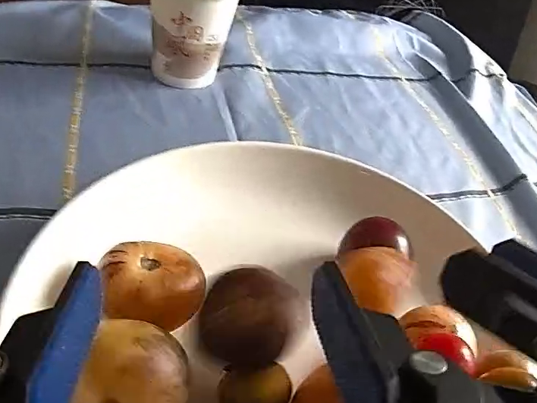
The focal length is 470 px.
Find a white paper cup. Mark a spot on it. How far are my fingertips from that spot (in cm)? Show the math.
Where the fingertips would meet: at (205, 279), depth ≈ 13.1 cm
White paper cup: at (193, 1), depth ≈ 31.6 cm
Ahead = object depth − fingertip depth = 31.6 − 13.1 = 18.5 cm
Right of the fingertips ≈ -0.8 cm
Down from the fingertips ≈ -14.4 cm
Distance = √(ahead² + right² + down²) = √(18.5² + (-0.8)² + (-14.4)²) = 23.5 cm
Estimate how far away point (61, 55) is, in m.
0.380
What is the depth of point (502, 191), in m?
0.330
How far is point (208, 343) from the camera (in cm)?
18.1
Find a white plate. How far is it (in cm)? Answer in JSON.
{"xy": [277, 206], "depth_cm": 26.3}
